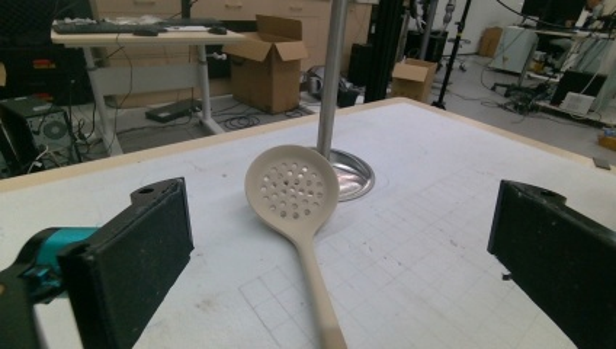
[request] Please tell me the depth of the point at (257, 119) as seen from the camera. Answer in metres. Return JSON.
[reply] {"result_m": 2.30}
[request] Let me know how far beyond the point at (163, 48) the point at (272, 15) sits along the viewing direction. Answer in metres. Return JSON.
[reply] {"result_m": 0.63}
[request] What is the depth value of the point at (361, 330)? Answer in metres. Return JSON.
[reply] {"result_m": 0.24}
